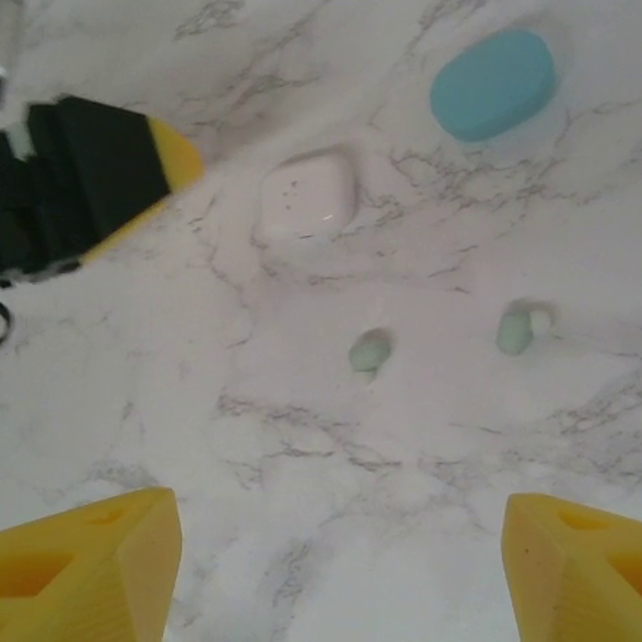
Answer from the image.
> To get to the white case at pixel [308, 193], must the closed light blue case at pixel [493, 83] move right or left in the picture?
a: left b: right
a
> Please say whether the white case at pixel [308, 193] is narrow enough for gripper fingers that open to 8 centimeters.
a: No b: Yes
b
> which way does the white case at pixel [308, 193] move in the image to get to the closed light blue case at pixel [493, 83], up or down?
a: up b: down
a
